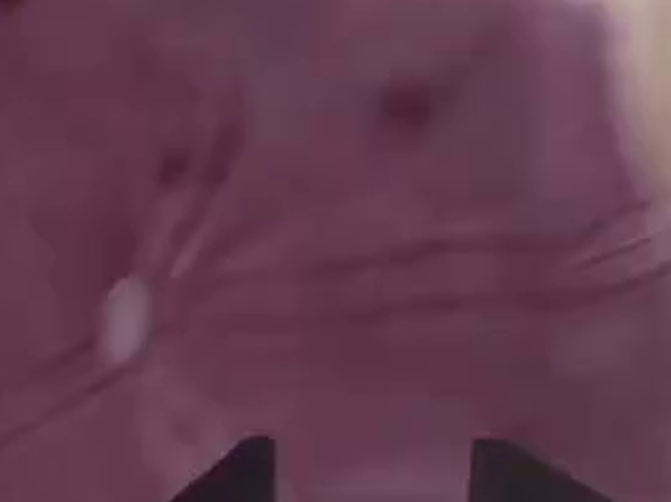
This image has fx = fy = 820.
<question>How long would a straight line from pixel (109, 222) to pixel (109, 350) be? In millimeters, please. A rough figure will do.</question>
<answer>29</answer>
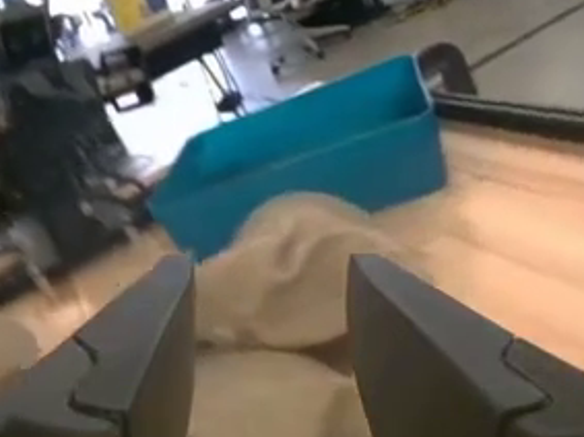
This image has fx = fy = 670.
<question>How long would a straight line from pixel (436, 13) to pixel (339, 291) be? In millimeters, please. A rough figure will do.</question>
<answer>4653</answer>
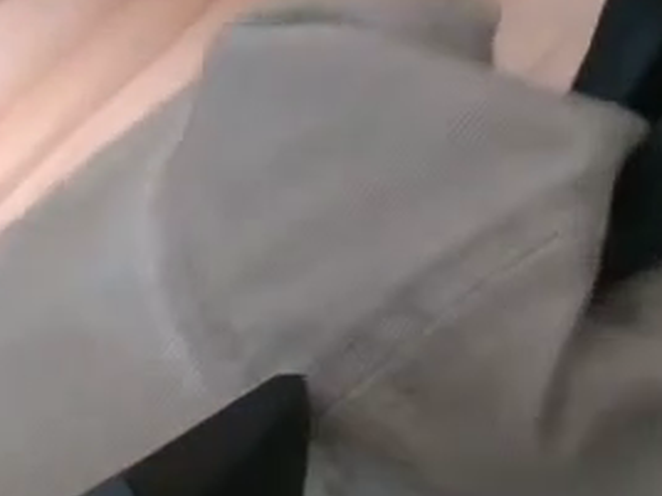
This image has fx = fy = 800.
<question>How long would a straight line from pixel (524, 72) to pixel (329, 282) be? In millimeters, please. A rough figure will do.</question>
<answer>239</answer>
